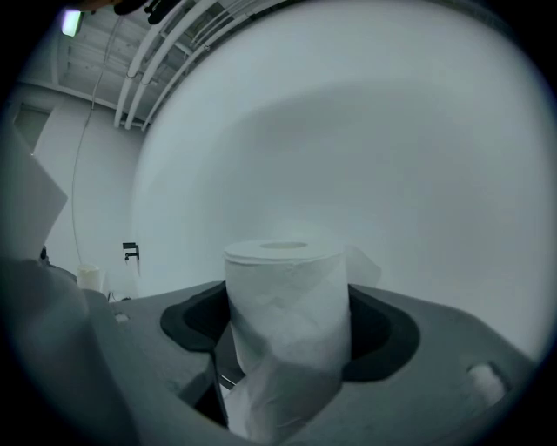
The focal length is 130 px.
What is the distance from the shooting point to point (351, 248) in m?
0.123

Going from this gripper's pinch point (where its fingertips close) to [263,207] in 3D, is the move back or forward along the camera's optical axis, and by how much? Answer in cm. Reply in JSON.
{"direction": "forward", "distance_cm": 6.6}

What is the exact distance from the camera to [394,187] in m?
0.106

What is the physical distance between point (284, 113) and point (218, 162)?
143 millimetres

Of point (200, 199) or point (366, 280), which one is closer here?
point (366, 280)

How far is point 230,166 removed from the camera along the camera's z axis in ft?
0.676

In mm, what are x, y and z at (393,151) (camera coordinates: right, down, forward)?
(123, -74, 105)

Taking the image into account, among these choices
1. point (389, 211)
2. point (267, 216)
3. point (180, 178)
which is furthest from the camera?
point (180, 178)

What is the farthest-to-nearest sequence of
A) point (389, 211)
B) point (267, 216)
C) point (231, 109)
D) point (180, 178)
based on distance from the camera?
point (180, 178)
point (231, 109)
point (267, 216)
point (389, 211)

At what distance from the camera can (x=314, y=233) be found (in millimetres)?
141

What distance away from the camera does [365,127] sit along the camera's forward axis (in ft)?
0.388

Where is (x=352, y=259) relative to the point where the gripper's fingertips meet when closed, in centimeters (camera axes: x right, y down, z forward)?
(8.2, -1.3, 1.5)

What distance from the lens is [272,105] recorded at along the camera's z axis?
0.177m

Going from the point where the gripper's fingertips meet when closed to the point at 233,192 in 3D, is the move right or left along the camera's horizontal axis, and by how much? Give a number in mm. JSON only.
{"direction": "left", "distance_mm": 65}

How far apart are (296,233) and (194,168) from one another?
0.265m

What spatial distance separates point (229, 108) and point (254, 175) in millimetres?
194

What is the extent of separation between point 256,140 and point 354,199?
0.544ft

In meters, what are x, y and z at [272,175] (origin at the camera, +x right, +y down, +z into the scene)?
(-0.009, -0.059, 0.169)

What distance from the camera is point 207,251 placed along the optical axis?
220 millimetres

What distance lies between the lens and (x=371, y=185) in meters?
0.117

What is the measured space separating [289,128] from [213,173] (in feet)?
0.509

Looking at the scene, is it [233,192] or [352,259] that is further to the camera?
[233,192]

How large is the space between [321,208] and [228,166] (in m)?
0.169

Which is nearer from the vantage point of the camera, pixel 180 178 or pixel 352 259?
pixel 352 259

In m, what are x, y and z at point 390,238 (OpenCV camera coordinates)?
(0.109, 0.018, 0.106)

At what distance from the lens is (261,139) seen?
182 mm

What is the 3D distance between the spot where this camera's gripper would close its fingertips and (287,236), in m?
0.061
